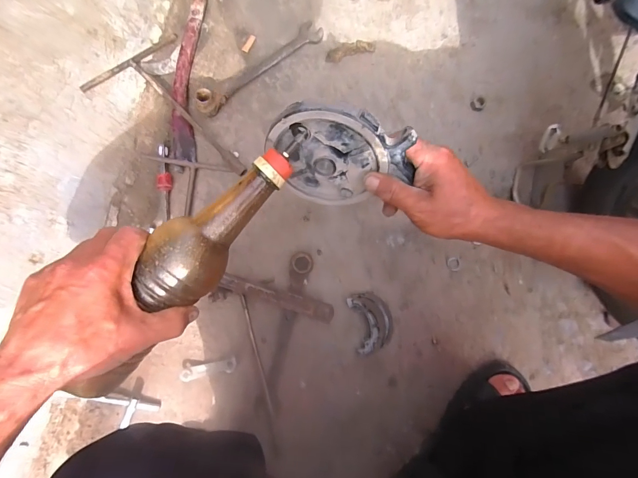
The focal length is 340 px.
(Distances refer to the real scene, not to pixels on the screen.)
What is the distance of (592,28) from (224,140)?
2.425 feet

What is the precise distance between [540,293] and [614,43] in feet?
1.639

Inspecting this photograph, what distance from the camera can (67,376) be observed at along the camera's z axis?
0.244 m

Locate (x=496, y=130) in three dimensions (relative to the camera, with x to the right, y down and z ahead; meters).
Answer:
(0.331, -0.203, 0.640)

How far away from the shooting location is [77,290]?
256 millimetres

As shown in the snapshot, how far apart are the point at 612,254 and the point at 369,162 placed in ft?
0.694

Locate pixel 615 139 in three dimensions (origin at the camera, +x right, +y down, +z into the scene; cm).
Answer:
(38.6, -13.0, 44.7)

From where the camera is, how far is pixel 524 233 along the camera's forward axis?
11.63 inches

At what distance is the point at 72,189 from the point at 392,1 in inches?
27.06

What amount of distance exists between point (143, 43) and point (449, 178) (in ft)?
2.066

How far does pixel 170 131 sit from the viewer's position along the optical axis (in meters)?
0.632

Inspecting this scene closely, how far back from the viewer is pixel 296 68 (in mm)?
651

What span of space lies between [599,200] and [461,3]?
449 millimetres

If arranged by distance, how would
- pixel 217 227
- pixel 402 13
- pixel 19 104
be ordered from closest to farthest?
pixel 217 227 → pixel 19 104 → pixel 402 13

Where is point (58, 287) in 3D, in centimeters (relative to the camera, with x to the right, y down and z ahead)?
(-19.5, 3.6, 25.7)

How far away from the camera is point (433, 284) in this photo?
602 millimetres

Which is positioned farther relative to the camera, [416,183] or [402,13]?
[402,13]

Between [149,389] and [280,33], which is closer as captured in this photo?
[149,389]

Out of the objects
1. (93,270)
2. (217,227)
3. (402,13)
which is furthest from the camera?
(402,13)

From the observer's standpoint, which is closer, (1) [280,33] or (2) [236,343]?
(2) [236,343]

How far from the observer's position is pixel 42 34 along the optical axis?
0.571 m

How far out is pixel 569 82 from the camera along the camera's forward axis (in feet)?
2.116

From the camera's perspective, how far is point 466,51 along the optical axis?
0.653 m
